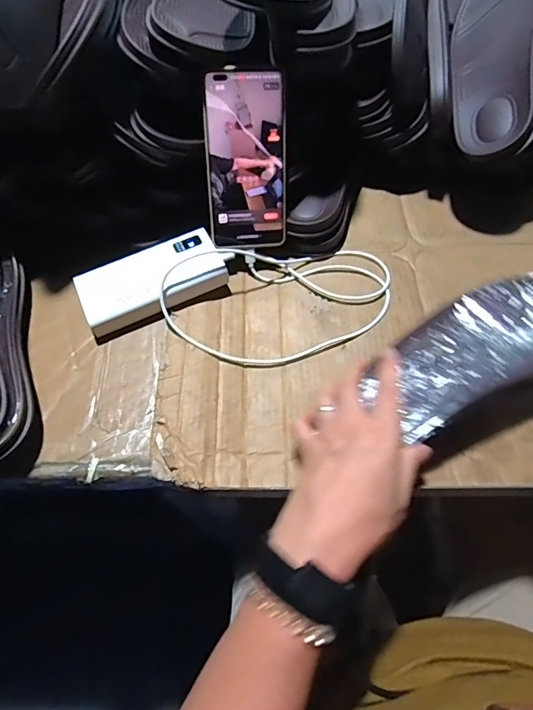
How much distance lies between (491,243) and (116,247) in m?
0.42

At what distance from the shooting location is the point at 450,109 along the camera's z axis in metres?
0.46

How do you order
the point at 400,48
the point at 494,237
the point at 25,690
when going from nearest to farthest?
1. the point at 400,48
2. the point at 494,237
3. the point at 25,690

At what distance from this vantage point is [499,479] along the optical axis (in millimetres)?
380

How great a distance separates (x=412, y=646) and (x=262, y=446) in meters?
0.20

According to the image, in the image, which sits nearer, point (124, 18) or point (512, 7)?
point (124, 18)

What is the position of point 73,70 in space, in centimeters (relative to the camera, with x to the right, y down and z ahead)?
(-17.0, -25.0, 37.1)

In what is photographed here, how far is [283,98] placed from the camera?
40.7 cm

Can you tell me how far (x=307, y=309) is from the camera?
1.517 feet

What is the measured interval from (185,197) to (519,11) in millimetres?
398

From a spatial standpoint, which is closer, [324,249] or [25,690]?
[324,249]

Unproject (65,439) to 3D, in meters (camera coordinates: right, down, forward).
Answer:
(-0.179, 0.074, 0.393)

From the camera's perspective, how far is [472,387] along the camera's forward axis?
0.36 metres

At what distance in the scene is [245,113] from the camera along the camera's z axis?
0.41 m

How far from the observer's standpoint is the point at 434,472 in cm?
38.5

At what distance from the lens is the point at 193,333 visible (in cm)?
43.7

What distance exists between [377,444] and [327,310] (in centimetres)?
18.7

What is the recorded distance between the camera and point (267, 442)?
1.307 feet

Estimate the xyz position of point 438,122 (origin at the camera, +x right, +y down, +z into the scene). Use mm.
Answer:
(182, -249, 470)

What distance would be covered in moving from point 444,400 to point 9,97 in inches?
16.47

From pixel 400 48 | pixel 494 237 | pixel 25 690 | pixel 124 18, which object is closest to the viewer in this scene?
pixel 124 18

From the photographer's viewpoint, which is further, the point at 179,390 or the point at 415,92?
the point at 415,92

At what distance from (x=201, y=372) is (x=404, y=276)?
23.8 cm
